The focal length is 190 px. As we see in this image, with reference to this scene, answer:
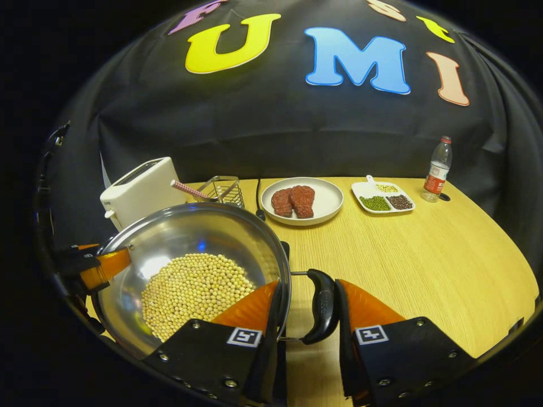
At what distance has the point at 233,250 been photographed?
236 mm

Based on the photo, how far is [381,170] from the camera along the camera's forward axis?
0.54m

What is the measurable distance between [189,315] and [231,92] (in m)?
0.60

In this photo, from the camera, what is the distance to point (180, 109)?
0.49 meters

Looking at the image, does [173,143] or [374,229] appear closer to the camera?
[374,229]

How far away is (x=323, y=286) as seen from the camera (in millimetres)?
115

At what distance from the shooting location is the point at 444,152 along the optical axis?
1.006ft

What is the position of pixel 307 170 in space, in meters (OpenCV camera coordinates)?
(0.119, -0.126, 0.588)

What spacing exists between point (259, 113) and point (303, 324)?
0.58 metres

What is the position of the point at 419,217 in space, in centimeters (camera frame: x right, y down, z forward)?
(37.3, 4.0, 34.6)

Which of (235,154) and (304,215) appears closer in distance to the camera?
(304,215)

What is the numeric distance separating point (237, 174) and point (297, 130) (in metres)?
0.27

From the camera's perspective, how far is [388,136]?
464 millimetres

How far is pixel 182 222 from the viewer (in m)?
0.26

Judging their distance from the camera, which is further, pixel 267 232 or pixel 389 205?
pixel 389 205

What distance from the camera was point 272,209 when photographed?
1.431 ft

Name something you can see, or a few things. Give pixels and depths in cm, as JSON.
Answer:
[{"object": "wooden table", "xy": [422, 260], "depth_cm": 24.3}, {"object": "bottle", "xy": [436, 169], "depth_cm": 34.1}, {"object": "pot", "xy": [190, 237], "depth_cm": 25.6}]

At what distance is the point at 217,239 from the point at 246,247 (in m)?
0.05
